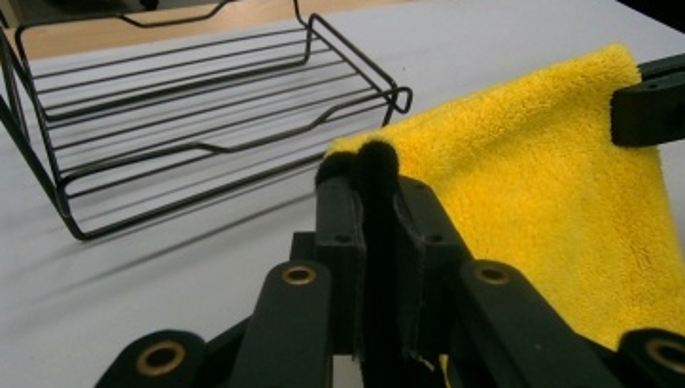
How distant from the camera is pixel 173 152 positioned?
242 millimetres

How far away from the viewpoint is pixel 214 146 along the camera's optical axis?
25.7cm

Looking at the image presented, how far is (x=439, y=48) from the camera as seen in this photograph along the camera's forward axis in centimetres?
40.4

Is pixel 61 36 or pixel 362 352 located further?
pixel 61 36

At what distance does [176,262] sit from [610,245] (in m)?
0.20

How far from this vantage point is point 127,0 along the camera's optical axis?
154.7 cm

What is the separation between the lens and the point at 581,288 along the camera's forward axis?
0.16 meters

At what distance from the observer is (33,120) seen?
260 mm

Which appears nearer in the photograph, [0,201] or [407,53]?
[0,201]

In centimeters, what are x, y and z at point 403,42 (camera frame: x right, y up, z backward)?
(6.0, 14.8, -40.2)

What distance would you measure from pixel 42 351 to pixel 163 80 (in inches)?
8.08

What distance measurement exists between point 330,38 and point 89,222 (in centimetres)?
26.6

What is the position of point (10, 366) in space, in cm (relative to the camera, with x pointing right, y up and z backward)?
(-13.6, -7.1, -16.3)

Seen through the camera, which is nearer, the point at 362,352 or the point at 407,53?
the point at 362,352

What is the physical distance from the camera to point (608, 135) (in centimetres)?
16.3

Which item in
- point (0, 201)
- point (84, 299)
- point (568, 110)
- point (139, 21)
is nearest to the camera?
point (568, 110)

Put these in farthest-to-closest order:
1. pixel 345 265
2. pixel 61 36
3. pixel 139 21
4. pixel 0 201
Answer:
pixel 139 21 → pixel 61 36 → pixel 0 201 → pixel 345 265

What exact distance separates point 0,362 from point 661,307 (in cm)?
26.8

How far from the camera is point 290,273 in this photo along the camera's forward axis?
7.2cm

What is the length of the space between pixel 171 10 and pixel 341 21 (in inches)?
6.90

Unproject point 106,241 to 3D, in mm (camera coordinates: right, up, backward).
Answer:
(-122, -25, -208)

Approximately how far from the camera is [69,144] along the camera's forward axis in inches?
9.79

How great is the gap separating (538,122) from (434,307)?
0.347 ft
